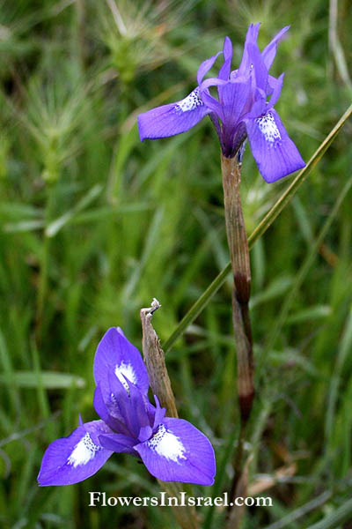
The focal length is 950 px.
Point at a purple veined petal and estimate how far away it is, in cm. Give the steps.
Position in the image: (179, 453)
Endpoints: (145, 441), (215, 469)
Span in the image = √((215 - 145)² + (469 - 441)²) = 75 px
Physical span ≈ 2.0 cm
Distance = focal length · physical span / span in the image = 950 · 2.0 / 75 = 25.3 cm
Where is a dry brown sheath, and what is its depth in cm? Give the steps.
Position in the image: (239, 281)
Endpoints: (231, 160), (247, 419)
Span in the image = √((247 - 231)² + (419 - 160)²) = 259 px
Physical span ≈ 7.8 cm
Distance = focal length · physical span / span in the image = 950 · 7.8 / 259 = 28.6 cm
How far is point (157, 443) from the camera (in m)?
0.262
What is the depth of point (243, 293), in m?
0.290
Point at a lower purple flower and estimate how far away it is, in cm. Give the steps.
Position in the image: (128, 427)
Endpoints: (96, 411), (214, 460)
Span in the image = √((214 - 96)² + (460 - 411)²) = 128 px
Physical span ≈ 3.6 cm
Distance = focal length · physical span / span in the image = 950 · 3.6 / 128 = 26.7 cm
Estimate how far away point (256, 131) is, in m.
0.259
